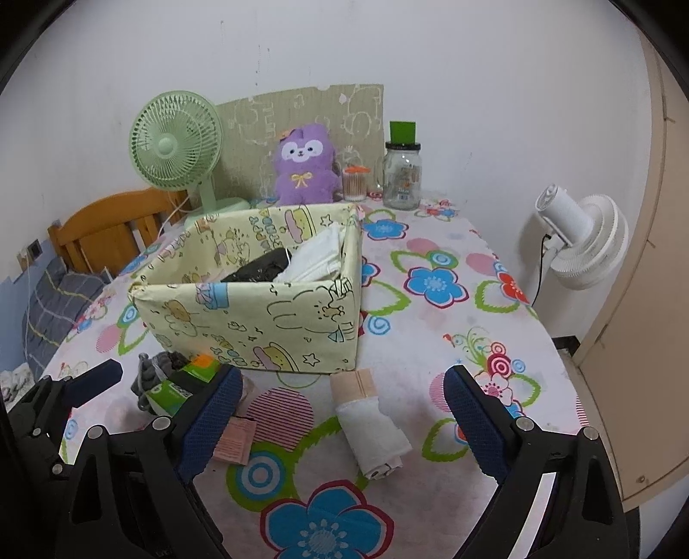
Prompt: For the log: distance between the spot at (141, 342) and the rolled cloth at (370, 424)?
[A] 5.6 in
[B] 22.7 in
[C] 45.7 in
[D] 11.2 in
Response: D

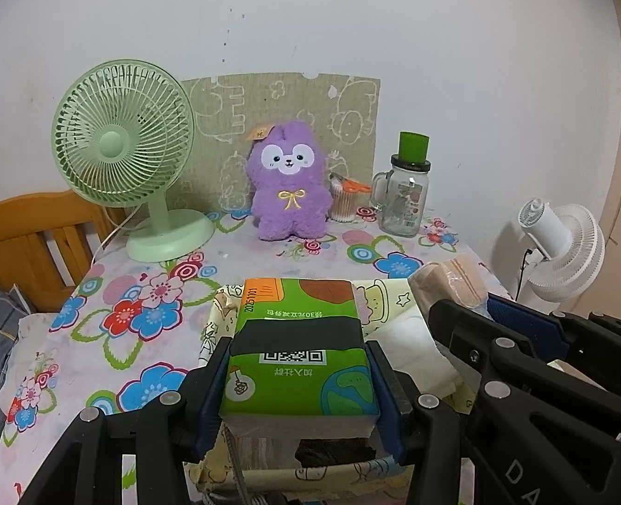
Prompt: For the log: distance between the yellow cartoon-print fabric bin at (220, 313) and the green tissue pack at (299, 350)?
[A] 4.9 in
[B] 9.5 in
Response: A

